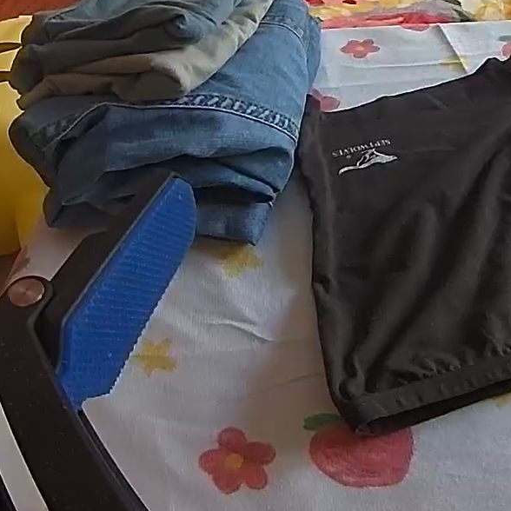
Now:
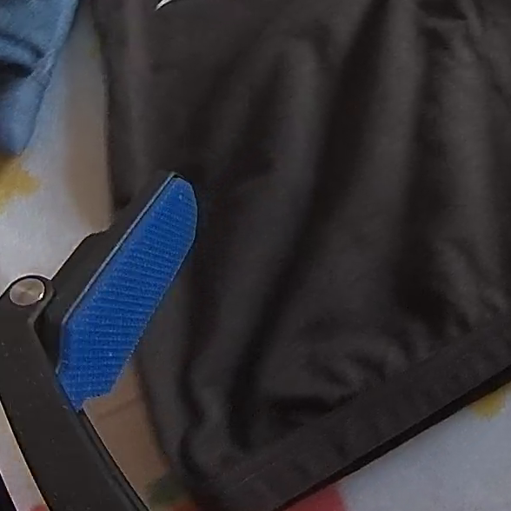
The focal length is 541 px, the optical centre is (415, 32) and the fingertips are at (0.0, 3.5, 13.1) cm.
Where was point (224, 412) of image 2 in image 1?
[364, 376]
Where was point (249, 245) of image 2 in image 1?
[391, 303]
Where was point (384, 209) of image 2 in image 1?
[464, 293]
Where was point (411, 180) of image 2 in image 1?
[481, 281]
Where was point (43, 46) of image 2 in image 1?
[279, 187]
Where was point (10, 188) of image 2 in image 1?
[243, 262]
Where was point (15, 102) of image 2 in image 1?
[255, 214]
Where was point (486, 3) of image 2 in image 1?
out of view
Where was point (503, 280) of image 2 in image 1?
out of view
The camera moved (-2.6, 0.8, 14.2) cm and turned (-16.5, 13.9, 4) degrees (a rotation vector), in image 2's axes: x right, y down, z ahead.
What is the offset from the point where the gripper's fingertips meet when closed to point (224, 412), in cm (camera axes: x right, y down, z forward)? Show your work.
Same point in image 1: (364, 376)
Lens distortion: noticeable, but triangulation still works here
With the camera's turn undone = (364, 376) rotated by (16.5, -13.9, -4) degrees = (258, 203)
Parallax in y = 203 − 412 = -209 px
Pixels from centre = 203 − 32 = 171 px
Depth = (focal length × move down − pixels from centre × move ahead) / parallax = (541 × 0.8 − 171 × 14.2) / (-209) = (432.8 − 2428.2) / (-209) = -1995.4 / (-209) = 9.5 cm
Right of the camera ≈ -4.4 cm
Down from the camera ≈ 8.6 cm
From the fingertips = (right, down, depth) − fingertips = (-4.4, 8.6, 9.5) − (0.0, 3.5, 13.1) = (-4.4, 5.1, -3.6) cm
Is that point where the fingertips would close? no
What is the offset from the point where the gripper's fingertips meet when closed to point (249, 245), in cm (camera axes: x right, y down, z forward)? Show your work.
Same point in image 1: (391, 303)
Lens distortion: too large to triangulate
Depth by eye ≈ 13.5 cm
Right of the camera ≈ -4.5 cm
Down from the camera ≈ 5.8 cm
From the fingertips = (right, down, depth) − fingertips = (-4.5, 5.8, 13.5) − (0.0, 3.5, 13.1) = (-4.5, 2.3, 0.4) cm
Is that point where the fingertips would close? no
